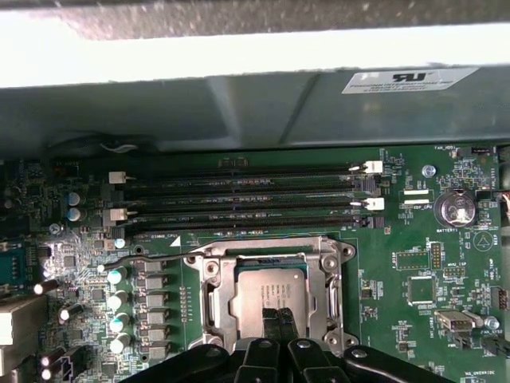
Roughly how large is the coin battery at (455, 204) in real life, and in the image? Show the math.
Physical size ≈ 2.2 cm
Edge pixels: (454, 227), (456, 189)
Size in the image = √((456 - 454)² + (227 - 189)²) = 38 px
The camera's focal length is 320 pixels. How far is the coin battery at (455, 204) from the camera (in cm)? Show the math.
Depth = focal length × physical size / size in the image = 320 × 2.2 / 38 = 18.5 cm
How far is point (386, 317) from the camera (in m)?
0.192
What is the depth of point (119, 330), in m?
0.183
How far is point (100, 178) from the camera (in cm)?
19.1
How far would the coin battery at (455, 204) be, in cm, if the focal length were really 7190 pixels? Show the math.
Depth = focal length × physical size / size in the image = 7190 × 2.2 / 38 = 416.3 cm
